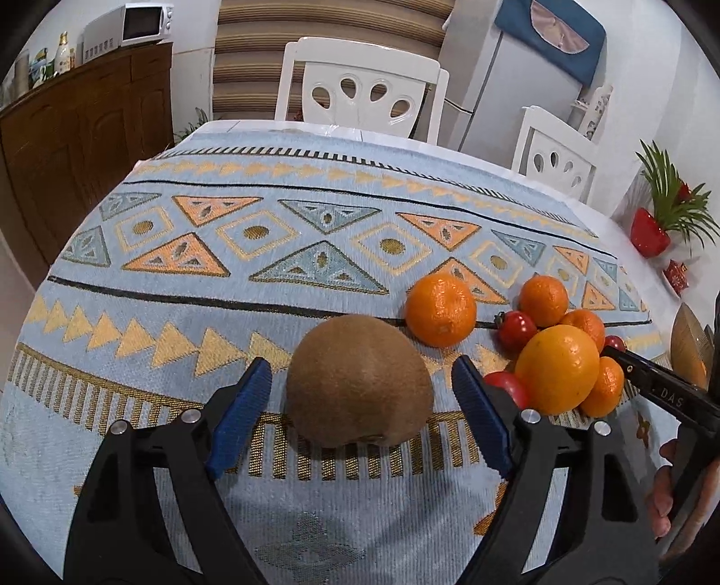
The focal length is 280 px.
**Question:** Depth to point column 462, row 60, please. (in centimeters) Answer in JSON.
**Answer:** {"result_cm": 81.0}

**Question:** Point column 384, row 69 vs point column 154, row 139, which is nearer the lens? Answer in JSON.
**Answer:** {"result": "point column 384, row 69"}

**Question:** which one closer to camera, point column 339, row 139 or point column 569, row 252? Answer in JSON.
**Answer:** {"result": "point column 569, row 252"}

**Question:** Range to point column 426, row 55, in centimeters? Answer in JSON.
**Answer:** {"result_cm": 113.5}

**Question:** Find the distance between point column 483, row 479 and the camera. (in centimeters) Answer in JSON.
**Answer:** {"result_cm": 10.8}

